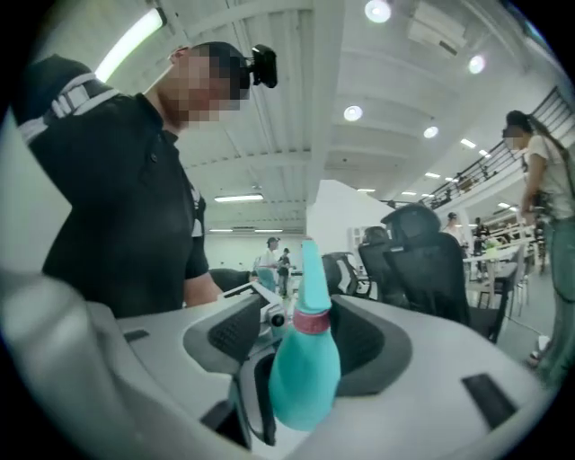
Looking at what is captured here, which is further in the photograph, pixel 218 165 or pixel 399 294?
pixel 218 165

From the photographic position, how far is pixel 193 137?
157.4 cm

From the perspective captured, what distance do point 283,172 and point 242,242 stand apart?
4.03 metres

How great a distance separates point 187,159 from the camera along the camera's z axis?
2.00 metres

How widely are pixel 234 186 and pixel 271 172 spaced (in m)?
1.10

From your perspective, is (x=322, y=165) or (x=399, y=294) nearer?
(x=399, y=294)

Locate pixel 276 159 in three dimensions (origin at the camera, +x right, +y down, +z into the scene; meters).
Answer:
(-0.280, -1.135, 2.073)

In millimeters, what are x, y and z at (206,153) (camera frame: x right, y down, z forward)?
(-1519, -1316, 1946)

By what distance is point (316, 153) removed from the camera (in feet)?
5.97

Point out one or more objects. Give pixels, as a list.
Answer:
- bottle (305, 378)

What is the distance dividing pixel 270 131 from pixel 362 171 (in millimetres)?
5137

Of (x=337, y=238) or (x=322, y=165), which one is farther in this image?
(x=337, y=238)

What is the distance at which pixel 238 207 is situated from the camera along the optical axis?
4166 millimetres

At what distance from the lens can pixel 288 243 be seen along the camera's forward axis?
5491mm

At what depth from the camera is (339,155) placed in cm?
497.4

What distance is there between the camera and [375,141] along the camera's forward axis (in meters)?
4.05

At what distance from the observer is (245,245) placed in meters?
5.59

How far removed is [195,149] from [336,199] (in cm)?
368.5
